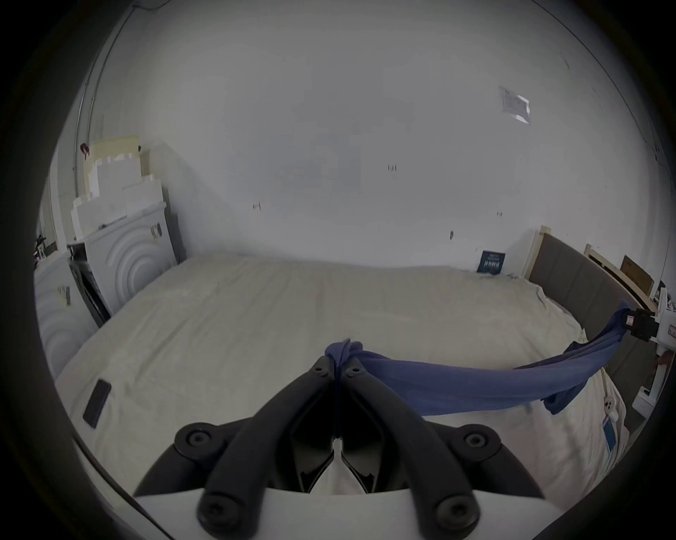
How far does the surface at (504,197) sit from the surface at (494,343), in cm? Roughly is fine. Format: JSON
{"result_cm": 76}
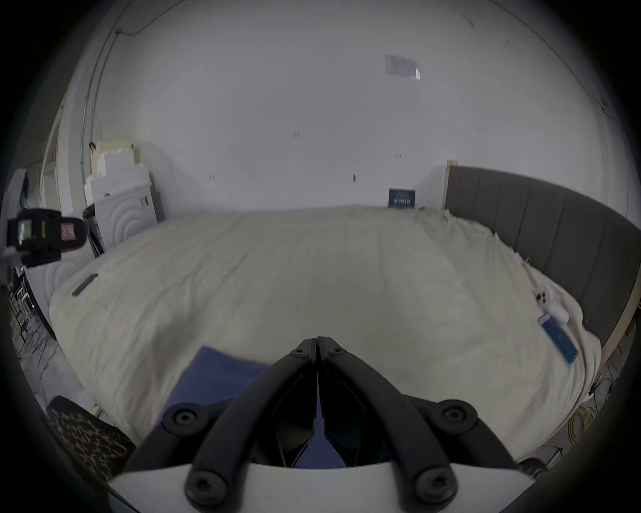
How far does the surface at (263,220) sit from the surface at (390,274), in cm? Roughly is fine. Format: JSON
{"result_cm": 67}
